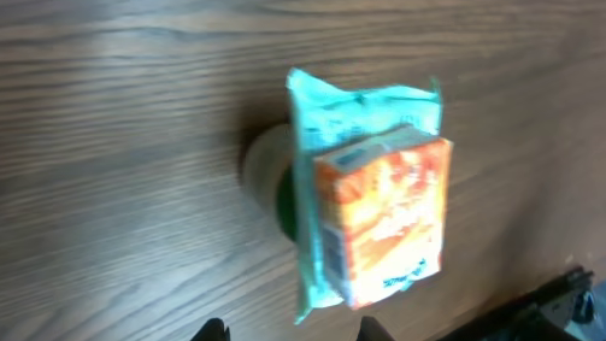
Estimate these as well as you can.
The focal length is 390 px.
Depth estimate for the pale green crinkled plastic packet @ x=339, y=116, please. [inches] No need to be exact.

Depth: 7 inches.

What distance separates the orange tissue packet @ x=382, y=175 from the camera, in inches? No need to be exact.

6 inches.

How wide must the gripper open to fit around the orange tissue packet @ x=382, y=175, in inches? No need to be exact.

Something like 2 inches.

